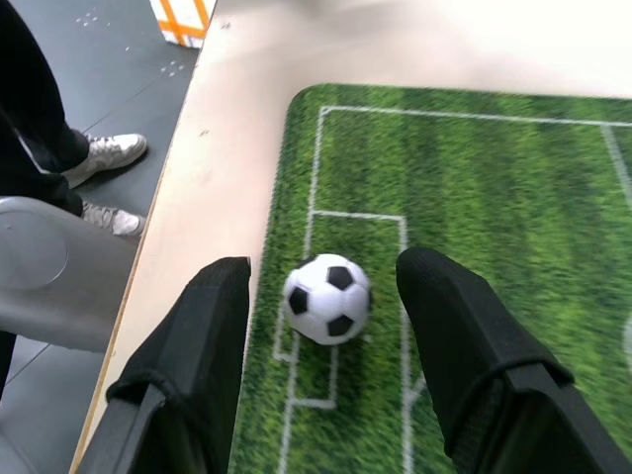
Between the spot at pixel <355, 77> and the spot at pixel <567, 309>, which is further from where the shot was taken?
The farther one is the spot at pixel <355, 77>.
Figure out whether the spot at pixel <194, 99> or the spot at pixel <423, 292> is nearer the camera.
That would be the spot at pixel <423, 292>.
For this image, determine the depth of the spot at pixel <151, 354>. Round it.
The depth is 6 cm.
